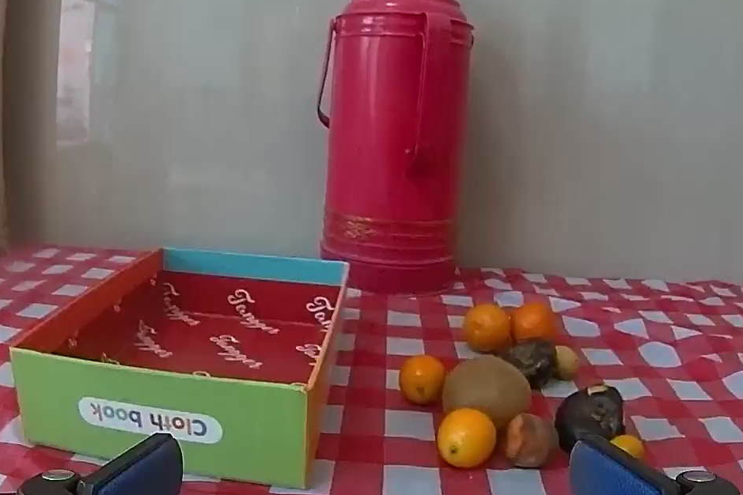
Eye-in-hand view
the orange at (468, 434) width across: 3 centimeters
distant one of the orange at (468, 434), the box at (213, 349): the box
